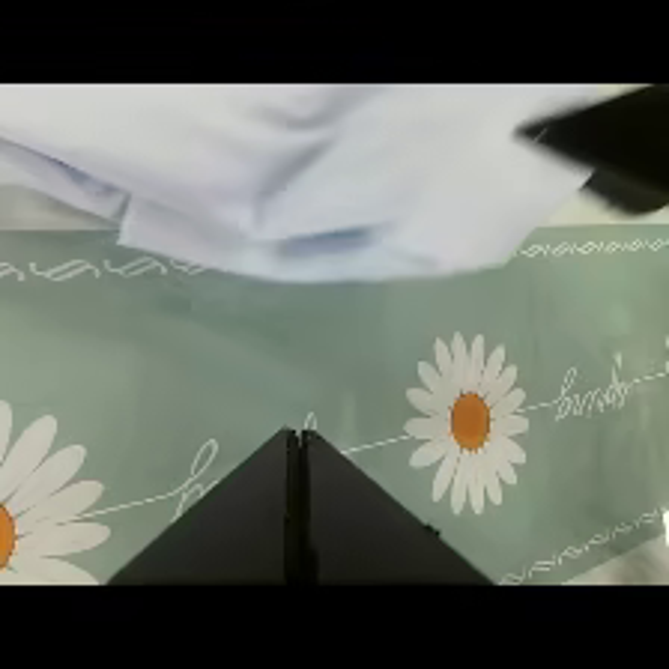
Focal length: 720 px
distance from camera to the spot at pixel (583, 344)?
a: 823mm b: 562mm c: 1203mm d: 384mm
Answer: b
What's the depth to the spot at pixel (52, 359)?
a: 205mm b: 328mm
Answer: b
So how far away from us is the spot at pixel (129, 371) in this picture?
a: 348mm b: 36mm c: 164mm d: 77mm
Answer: a
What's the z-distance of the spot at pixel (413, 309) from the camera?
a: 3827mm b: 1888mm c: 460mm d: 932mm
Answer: c
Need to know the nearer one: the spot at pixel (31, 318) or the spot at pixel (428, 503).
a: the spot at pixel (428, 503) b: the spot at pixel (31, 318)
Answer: b
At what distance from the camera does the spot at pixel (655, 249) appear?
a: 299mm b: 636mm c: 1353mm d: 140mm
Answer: b
